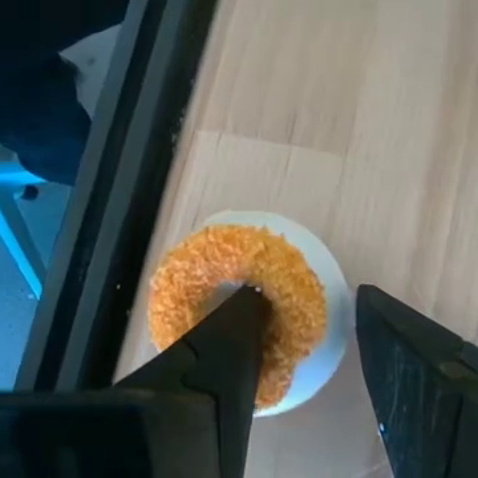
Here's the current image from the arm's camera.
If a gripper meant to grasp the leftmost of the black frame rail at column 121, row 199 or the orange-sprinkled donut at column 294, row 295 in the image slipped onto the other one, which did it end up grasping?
The orange-sprinkled donut.
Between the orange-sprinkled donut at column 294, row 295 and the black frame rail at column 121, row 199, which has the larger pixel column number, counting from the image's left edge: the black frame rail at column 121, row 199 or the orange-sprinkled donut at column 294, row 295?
The orange-sprinkled donut.
